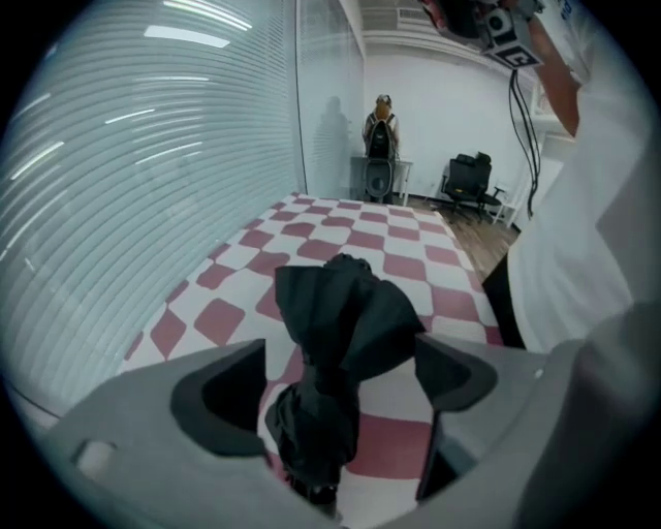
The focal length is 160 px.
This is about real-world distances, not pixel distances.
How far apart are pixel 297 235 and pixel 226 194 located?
251mm

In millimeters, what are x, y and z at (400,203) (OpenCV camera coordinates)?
(1148, -1034, 2419)

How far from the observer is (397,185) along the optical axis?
2542mm

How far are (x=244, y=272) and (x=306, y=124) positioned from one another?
0.872 meters

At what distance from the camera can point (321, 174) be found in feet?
3.376

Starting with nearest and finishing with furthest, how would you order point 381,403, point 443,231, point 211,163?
point 381,403, point 211,163, point 443,231

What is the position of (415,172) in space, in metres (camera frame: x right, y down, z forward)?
(1.517, -1.679, 2.402)

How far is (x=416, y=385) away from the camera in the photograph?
15.4cm

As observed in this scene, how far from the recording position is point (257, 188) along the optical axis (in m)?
0.498

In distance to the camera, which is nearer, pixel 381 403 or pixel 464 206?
pixel 381 403

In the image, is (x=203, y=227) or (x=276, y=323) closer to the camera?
(x=276, y=323)

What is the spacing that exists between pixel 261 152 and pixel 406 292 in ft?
2.087

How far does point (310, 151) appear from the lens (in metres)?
0.809

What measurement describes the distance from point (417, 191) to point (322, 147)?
2.408 metres

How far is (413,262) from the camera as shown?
32.7 cm

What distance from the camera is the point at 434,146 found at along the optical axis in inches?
80.57

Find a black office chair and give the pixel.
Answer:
(470, 175)

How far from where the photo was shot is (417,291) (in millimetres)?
267
